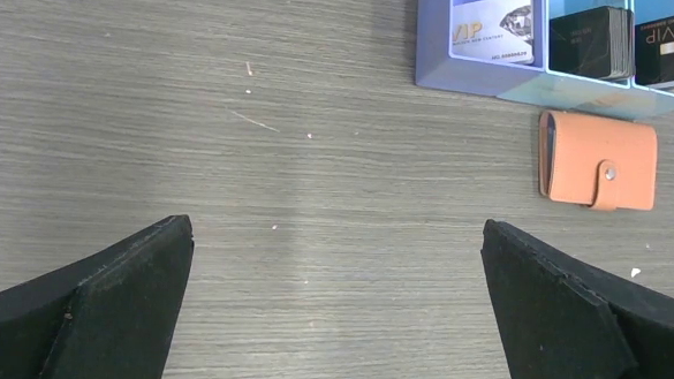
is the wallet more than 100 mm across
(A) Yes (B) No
(B) No
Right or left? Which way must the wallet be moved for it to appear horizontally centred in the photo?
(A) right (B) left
(B) left
